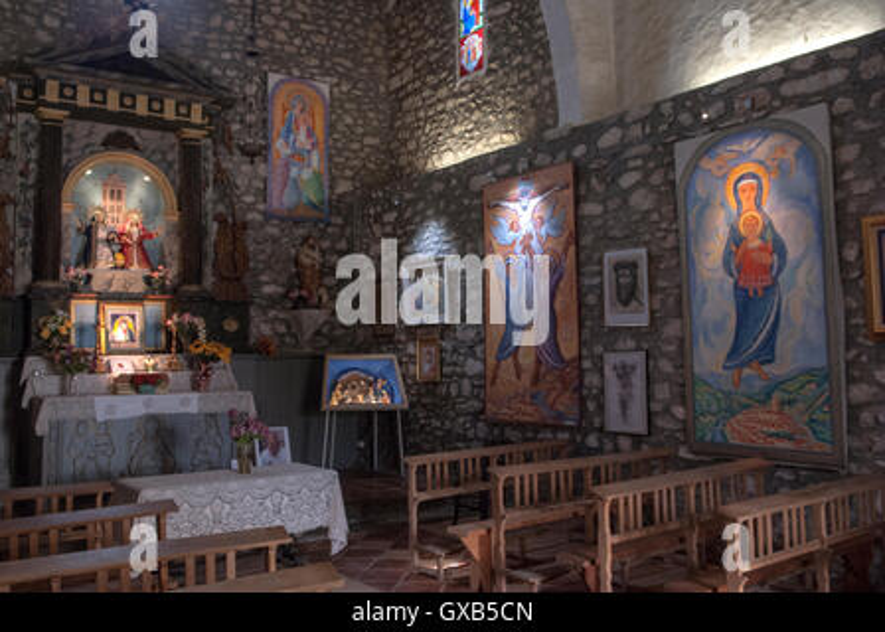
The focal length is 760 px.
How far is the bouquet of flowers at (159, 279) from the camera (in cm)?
885.9
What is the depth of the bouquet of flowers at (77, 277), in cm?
838.7
